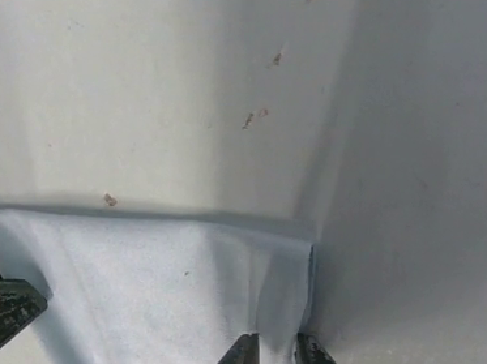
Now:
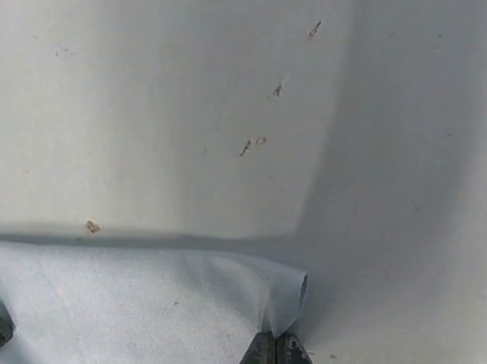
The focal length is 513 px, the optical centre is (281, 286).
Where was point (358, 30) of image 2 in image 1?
out of view
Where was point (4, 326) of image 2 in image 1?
[38, 297]
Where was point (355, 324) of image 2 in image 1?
[363, 306]
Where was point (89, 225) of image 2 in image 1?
[107, 198]
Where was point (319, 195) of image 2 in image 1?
[323, 169]
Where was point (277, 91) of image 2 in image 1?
[276, 60]
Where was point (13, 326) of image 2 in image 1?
[48, 296]
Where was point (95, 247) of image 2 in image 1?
[111, 218]
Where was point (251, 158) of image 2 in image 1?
[254, 131]
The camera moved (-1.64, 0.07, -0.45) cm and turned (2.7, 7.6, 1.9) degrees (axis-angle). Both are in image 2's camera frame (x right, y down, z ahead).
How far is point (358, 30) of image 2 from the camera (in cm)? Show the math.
Match in image 1: out of view, so can't triangulate
Estimated depth ≈ 10.7 cm
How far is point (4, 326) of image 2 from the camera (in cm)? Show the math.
Match in image 1: (38, 297)
Lens distortion: small
Corrected for the turn = (38, 297) rotated by (-2.7, -7.6, -1.9) degrees = (-51, 333)
Parallax in x = -51 - 4 = -55 px
Pixels from centre = -51 - 281 = -332 px
Depth = (focal length · move right - pixels from centre · move ahead) / parallax = (513 · (-1.64) - (-332) · (-0.45)) / (-55) = (-841.32 - 149.4) / (-55) = -990.72 / (-55) = 18.0 cm
